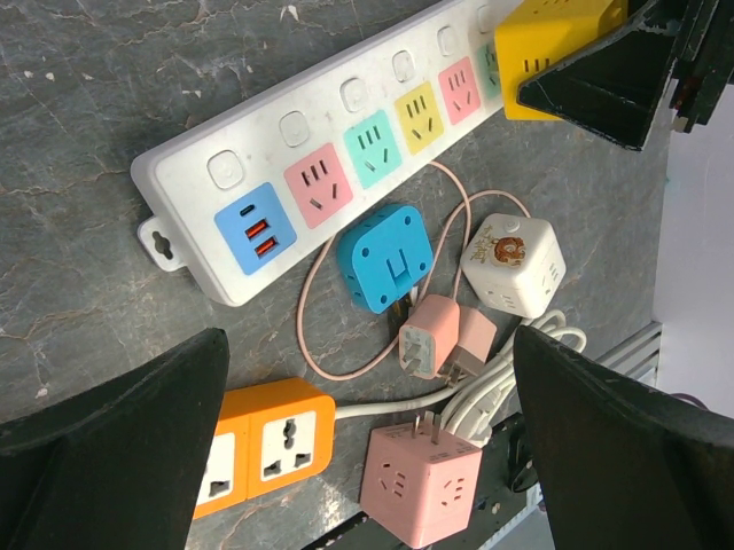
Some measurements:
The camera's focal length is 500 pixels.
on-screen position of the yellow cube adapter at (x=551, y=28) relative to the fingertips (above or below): Above.
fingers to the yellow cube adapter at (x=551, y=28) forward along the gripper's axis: 0.20 meters.
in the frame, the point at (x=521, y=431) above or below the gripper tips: Below.
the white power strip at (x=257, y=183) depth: 0.23 meters.
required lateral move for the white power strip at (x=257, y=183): Left.
